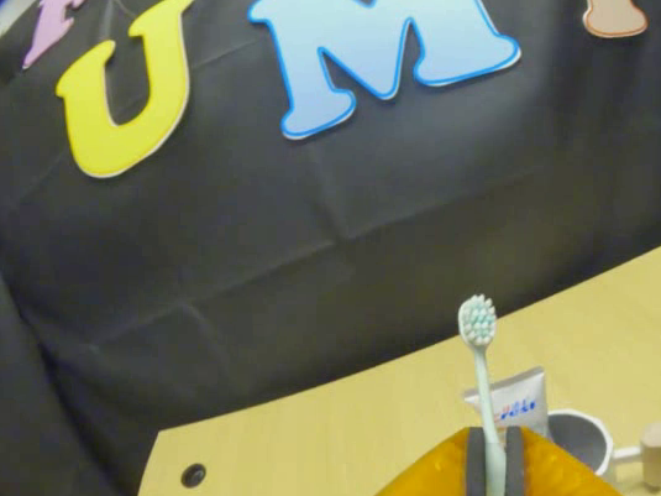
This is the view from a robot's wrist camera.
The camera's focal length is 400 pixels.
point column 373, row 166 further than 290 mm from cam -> Yes
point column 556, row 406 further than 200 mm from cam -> Yes
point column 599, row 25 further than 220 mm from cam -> Yes
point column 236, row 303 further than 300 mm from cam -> Yes
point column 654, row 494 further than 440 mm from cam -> No
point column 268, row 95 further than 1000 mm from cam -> No
